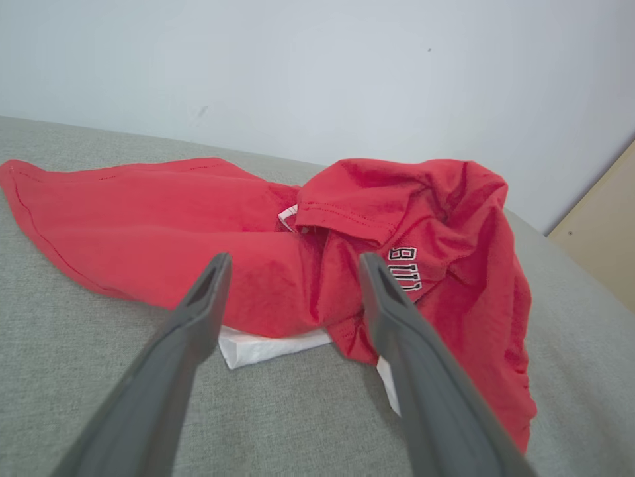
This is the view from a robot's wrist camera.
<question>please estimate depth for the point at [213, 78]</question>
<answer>From where the picture was taken, the point at [213, 78] is about 480 mm away.</answer>
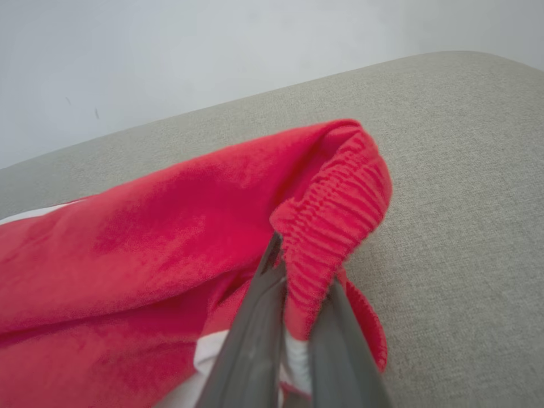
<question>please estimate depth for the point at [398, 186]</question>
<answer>From where the picture was taken, the point at [398, 186] is about 169 mm away.</answer>
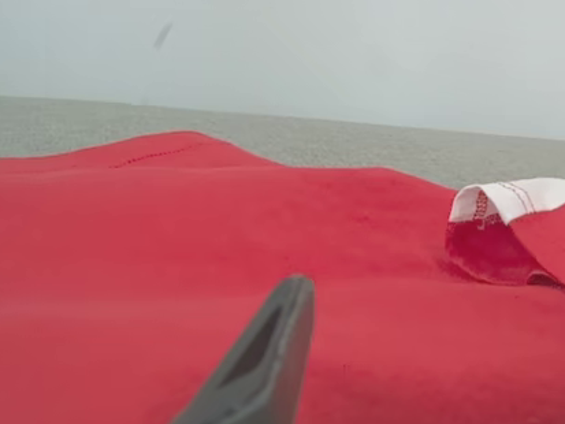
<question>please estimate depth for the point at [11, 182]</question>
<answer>From where the picture was taken, the point at [11, 182] is about 295 mm away.</answer>
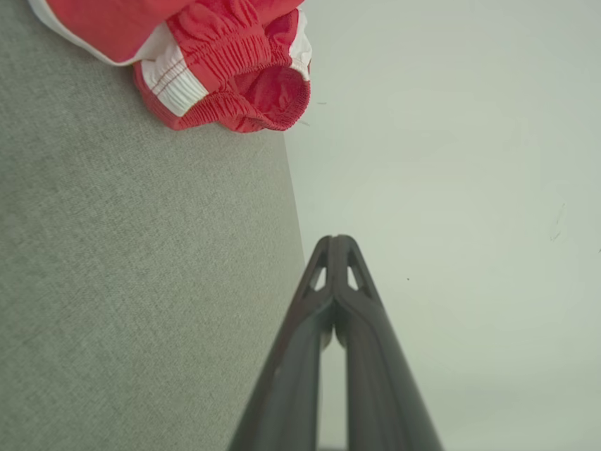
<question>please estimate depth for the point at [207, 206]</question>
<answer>From where the picture was taken, the point at [207, 206] is about 244 mm away.</answer>
